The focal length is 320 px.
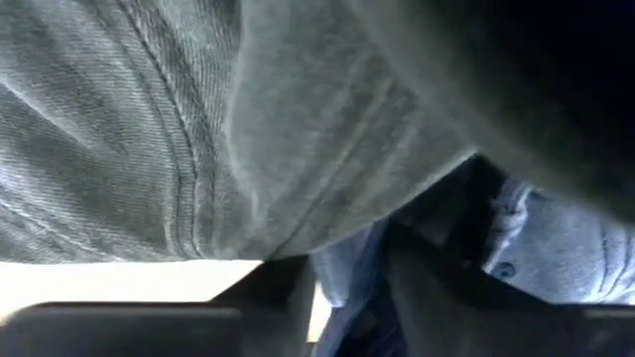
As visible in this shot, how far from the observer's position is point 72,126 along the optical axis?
68mm

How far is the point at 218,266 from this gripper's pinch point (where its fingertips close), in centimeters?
5.6

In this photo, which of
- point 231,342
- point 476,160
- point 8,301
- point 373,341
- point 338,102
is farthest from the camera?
point 8,301

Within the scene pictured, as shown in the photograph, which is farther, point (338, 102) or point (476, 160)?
point (476, 160)

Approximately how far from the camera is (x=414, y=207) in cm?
9.4

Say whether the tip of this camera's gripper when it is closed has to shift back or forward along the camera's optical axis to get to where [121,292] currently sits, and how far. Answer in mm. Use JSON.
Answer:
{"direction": "forward", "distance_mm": 24}

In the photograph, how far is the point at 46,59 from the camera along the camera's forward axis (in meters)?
0.060

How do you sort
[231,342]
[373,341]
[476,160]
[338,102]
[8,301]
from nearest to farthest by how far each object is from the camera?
[231,342], [338,102], [476,160], [373,341], [8,301]

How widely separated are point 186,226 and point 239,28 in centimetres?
4.8

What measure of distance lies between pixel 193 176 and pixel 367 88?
0.140ft

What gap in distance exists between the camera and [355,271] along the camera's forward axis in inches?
3.68

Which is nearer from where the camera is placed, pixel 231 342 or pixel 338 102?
pixel 231 342

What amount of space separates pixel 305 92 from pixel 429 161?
2.9cm

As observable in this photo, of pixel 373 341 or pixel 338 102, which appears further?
pixel 373 341

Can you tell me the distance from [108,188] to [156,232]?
0.051ft

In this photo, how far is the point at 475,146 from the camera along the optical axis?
0.212 feet

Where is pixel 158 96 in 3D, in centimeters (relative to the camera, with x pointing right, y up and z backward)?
(-3.2, 1.7, -6.4)

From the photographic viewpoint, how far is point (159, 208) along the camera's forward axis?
79 mm

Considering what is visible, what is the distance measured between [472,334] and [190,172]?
0.213 feet

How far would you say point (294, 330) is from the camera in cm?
6.2

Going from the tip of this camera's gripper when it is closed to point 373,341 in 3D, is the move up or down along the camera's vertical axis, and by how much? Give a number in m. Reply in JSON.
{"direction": "down", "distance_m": 0.036}

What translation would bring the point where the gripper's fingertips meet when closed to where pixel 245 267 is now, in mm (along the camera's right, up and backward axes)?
(-40, -16, -20)

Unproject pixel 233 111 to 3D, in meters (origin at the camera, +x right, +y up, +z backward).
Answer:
(-0.017, 0.014, -0.065)

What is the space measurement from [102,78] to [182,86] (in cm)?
1.5

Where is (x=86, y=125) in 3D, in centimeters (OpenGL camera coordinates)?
(-5.0, 1.2, -6.8)

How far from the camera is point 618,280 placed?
10.3 cm

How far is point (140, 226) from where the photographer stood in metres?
0.082
